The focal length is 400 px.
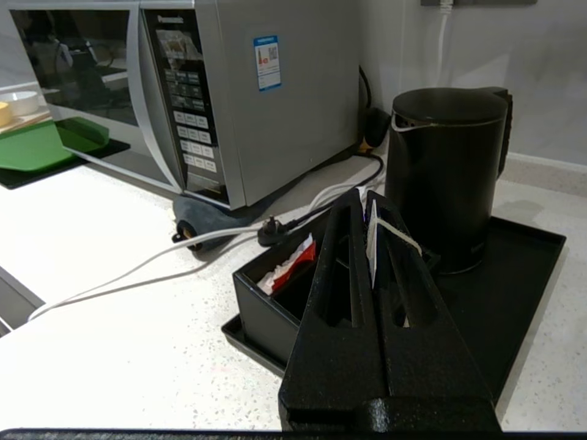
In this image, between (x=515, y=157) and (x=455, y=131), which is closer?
(x=455, y=131)

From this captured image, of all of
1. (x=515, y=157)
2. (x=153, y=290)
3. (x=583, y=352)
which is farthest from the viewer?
(x=515, y=157)

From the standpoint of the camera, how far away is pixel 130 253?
21.35 inches

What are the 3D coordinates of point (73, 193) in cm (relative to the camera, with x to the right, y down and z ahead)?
(-37.6, -4.5, 71.9)

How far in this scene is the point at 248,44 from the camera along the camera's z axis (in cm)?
49.0

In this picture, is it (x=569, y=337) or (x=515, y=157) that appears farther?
(x=515, y=157)

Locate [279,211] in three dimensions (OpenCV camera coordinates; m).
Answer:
(-0.019, -0.013, 0.595)

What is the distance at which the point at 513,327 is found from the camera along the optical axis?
1.196 feet

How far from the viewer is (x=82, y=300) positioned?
466 mm

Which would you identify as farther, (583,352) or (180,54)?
(180,54)

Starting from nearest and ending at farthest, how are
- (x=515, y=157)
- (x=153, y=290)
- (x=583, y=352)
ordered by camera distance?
(x=583, y=352) < (x=153, y=290) < (x=515, y=157)

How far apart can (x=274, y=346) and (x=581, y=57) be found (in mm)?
546

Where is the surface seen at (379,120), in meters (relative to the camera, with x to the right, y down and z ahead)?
(0.160, -0.185, 0.730)

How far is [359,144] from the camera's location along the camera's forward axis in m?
0.770

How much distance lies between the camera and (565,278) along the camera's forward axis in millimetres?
423

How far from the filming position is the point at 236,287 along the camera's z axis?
13.69 inches

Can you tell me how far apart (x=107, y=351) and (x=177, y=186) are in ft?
0.888

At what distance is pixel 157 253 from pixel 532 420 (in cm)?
43.9

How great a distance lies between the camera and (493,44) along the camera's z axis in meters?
0.567

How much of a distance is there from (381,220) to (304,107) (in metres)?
0.524

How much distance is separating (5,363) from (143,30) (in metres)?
0.385

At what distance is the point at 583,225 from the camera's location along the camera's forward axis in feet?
1.649

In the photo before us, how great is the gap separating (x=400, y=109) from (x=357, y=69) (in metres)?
0.335
